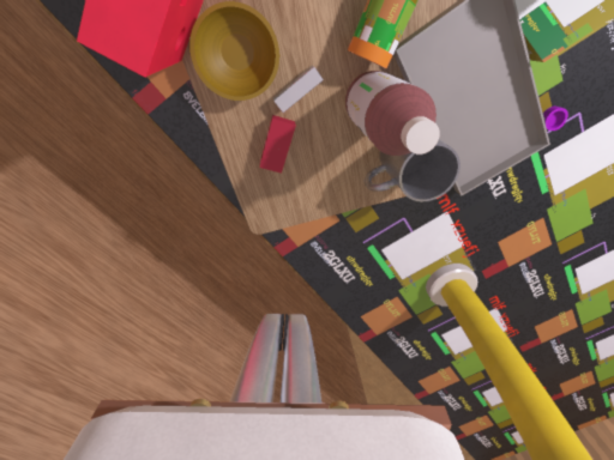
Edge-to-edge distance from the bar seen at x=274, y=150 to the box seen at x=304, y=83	0.9 centimetres
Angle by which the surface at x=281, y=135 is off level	0°
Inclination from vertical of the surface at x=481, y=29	90°
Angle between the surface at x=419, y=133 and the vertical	90°
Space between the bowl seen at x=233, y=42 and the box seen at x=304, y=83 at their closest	1.9 centimetres
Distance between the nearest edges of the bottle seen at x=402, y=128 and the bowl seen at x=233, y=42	9.3 centimetres
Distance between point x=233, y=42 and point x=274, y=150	13.1 centimetres
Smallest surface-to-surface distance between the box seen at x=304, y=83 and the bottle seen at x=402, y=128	3.8 centimetres
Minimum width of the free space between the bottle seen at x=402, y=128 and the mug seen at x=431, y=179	1.9 centimetres
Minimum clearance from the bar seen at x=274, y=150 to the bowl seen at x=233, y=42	3.4 centimetres
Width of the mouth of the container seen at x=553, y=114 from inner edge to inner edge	2.5 centimetres
